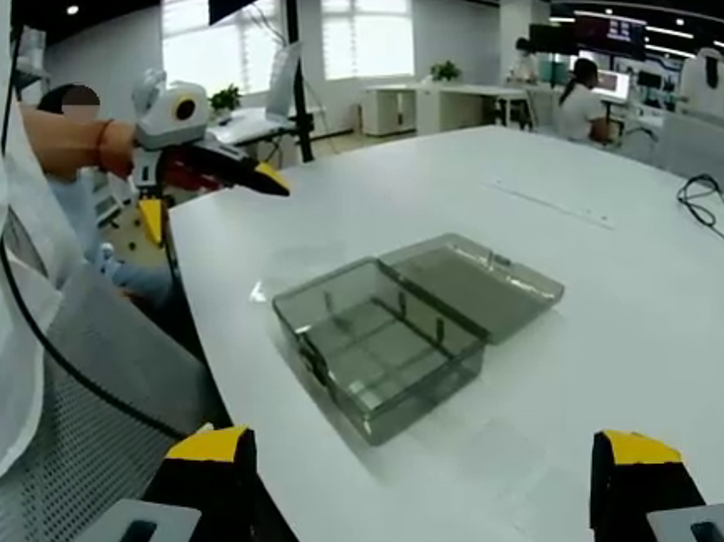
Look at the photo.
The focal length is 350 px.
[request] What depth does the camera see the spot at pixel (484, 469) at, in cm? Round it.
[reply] approx. 20 centimetres
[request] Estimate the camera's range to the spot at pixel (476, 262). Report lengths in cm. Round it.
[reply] approx. 38 centimetres
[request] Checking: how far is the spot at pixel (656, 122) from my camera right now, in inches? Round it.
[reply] approx. 73 inches
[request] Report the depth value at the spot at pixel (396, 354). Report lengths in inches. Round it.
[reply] approx. 12 inches
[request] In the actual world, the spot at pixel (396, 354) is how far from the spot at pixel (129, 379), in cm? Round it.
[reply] approx. 22 centimetres
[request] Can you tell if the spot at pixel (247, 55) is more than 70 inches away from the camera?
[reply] yep
